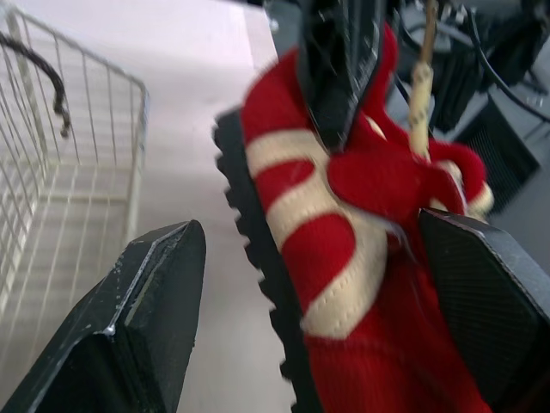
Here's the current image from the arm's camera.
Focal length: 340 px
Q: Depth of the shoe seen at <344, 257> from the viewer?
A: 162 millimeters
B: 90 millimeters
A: B
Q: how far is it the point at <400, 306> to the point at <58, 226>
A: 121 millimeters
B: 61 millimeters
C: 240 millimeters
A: C
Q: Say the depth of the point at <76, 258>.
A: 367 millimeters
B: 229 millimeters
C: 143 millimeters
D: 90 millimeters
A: B
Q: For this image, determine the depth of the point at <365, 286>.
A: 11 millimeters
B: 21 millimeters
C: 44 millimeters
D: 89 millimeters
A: D
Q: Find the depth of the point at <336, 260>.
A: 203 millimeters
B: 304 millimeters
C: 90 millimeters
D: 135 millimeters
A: C
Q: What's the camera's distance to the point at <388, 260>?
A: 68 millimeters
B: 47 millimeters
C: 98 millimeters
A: C
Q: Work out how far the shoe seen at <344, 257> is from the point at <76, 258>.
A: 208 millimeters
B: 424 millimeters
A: A
